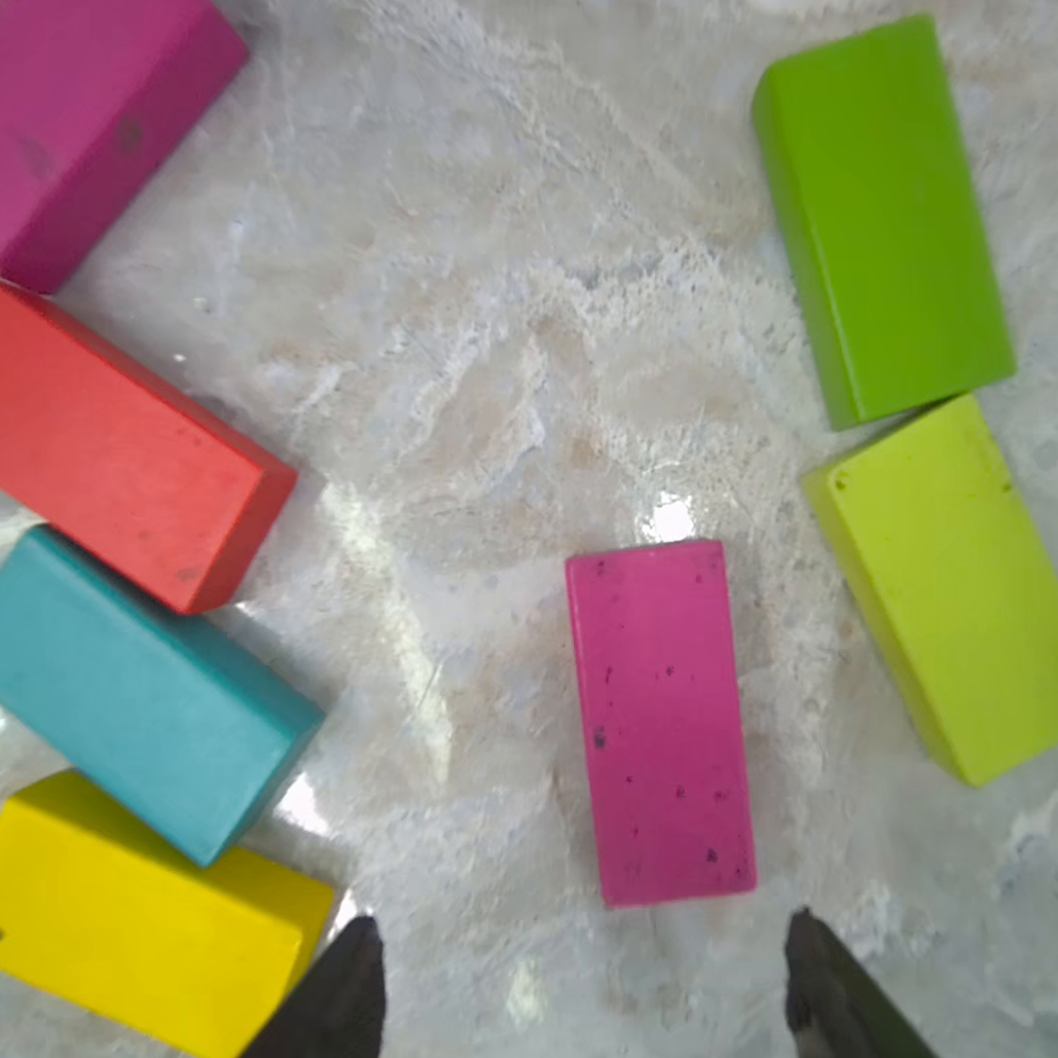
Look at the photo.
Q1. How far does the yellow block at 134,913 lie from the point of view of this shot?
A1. 12.6 cm

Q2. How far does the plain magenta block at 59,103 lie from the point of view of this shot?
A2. 11.9 cm

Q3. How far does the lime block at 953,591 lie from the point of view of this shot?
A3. 12.1 cm

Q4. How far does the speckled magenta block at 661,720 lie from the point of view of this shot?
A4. 12.3 cm

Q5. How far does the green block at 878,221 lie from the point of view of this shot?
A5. 11.7 cm

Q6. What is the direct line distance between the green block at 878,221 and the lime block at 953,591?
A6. 6.1 cm

